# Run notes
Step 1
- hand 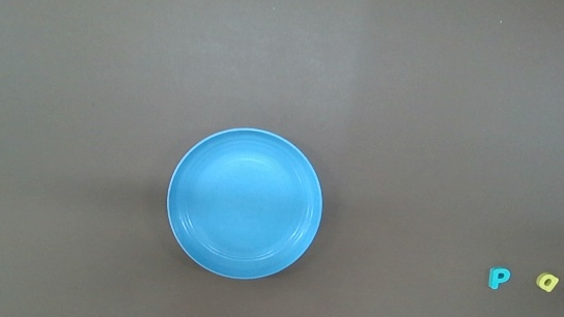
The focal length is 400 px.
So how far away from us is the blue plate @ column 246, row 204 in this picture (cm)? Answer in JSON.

{"answer_cm": 53.2}

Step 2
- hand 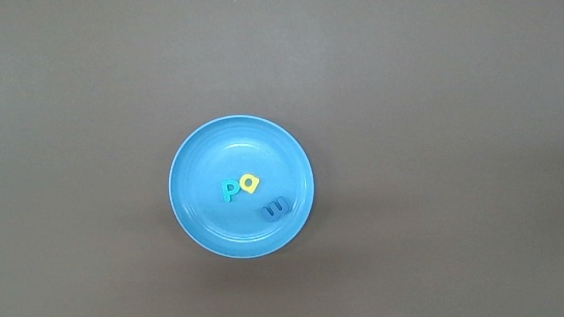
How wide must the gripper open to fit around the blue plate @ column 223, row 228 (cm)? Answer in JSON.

{"answer_cm": 19.9}

